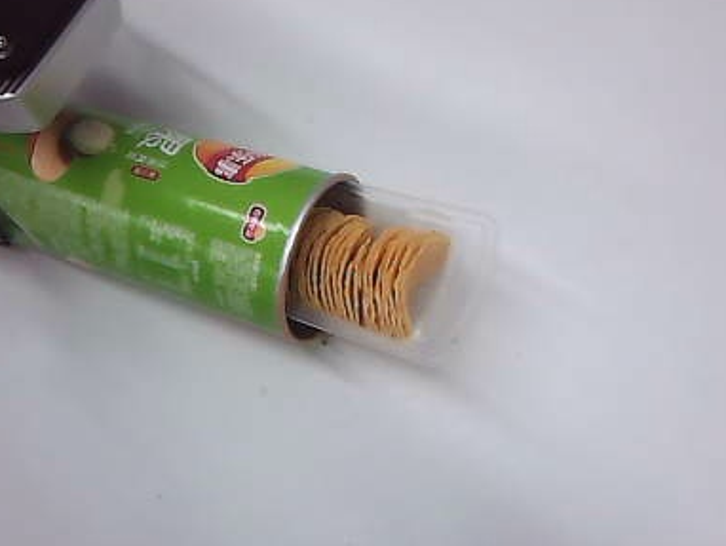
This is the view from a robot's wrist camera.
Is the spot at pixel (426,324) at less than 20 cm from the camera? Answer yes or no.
No.

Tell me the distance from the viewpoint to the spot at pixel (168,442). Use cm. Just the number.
37.5

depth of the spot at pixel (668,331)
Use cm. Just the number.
33.3

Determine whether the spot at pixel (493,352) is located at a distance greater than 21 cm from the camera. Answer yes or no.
Yes.

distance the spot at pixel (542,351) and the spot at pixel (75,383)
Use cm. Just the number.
21.2

